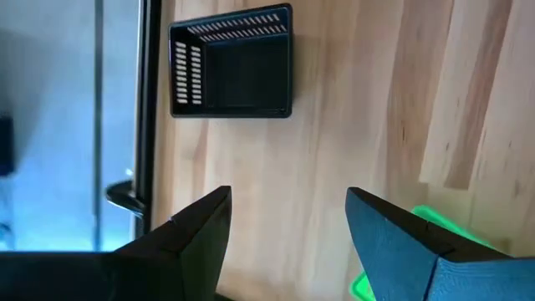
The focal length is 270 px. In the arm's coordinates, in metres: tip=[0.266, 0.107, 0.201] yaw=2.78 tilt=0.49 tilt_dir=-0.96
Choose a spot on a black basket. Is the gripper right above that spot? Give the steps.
Black basket: pixel (231, 47)
Going straight down, the gripper lands at: (356, 155)
Gap right in the image ≈ -0.159 m
Gap up in the image ≈ 0.139 m
Image right, in the arm's axes = (cos(yaw), sin(yaw)) = (cos(2.78), sin(2.78)) = (-0.935, 0.354)
Image up, in the arm's axes = (-sin(yaw), cos(yaw)) = (-0.354, -0.935)
Move = gap right × image right + gap up × image up = -0.159 × (-0.935, 0.354) + 0.139 × (-0.354, -0.935) = (0.099, -0.186) m
Goal = tip + move = (0.266, 0.107) + (0.099, -0.186) = (0.365, -0.079) m
Length of the move = √(0.099² + (-0.186)²) = 0.211 m
Lined up (within 0.02 m)? 0.211 ≥ 0.02, so no
